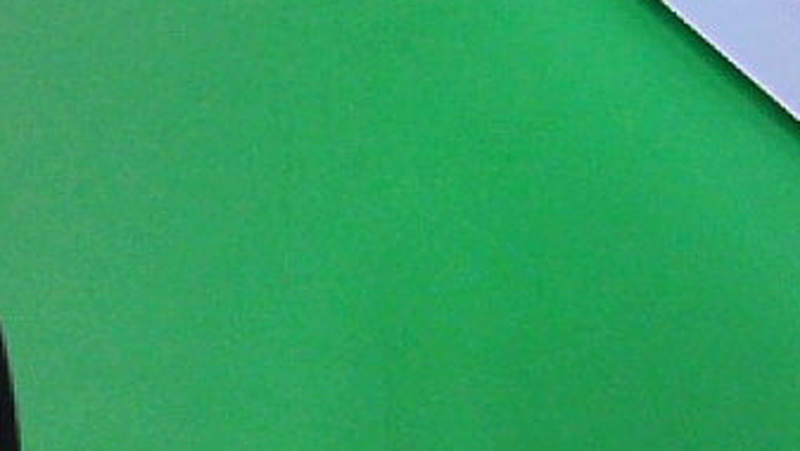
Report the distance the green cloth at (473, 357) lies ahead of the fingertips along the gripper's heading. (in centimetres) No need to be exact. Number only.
25
